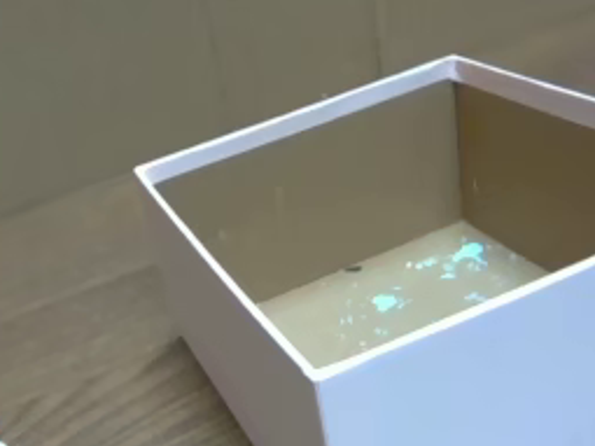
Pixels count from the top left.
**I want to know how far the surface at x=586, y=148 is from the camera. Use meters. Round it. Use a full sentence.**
The z-distance from the camera to the surface at x=586, y=148 is 0.36 m.

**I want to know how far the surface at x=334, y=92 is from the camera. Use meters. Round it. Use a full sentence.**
The z-distance from the camera to the surface at x=334, y=92 is 0.68 m.

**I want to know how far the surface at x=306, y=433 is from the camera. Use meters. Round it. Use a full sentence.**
The z-distance from the camera to the surface at x=306, y=433 is 0.24 m.

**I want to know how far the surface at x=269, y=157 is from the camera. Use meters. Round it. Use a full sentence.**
The z-distance from the camera to the surface at x=269, y=157 is 0.39 m.

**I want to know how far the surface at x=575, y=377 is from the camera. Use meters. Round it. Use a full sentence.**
The z-distance from the camera to the surface at x=575, y=377 is 0.27 m.

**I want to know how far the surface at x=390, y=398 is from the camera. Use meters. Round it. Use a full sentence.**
The z-distance from the camera to the surface at x=390, y=398 is 0.23 m.

